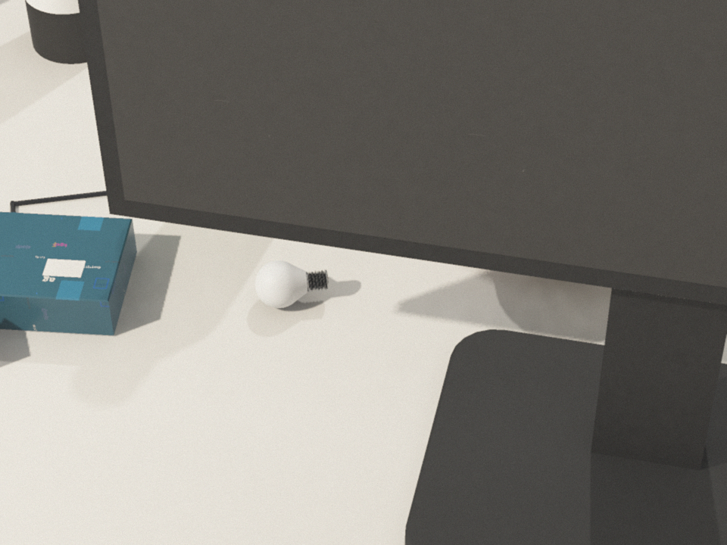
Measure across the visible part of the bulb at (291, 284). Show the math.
Actual size ≈ 4.1 cm
Endpoints: (255, 284), (328, 284)
Apparent size = 328 − 255 = 73 px
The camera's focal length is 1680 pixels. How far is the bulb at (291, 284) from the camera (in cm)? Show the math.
Distance from the camera = focal length × actual size ÷ apparent size = 1680 × 4.1 ÷ 73 = 94.4 cm
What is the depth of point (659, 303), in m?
0.776
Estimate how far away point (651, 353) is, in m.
0.798
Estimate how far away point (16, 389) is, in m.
0.904
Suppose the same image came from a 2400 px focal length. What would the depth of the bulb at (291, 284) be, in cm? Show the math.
Distance from the camera = focal length × actual size ÷ apparent size = 2400 × 4.1 ÷ 73 = 134.8 cm
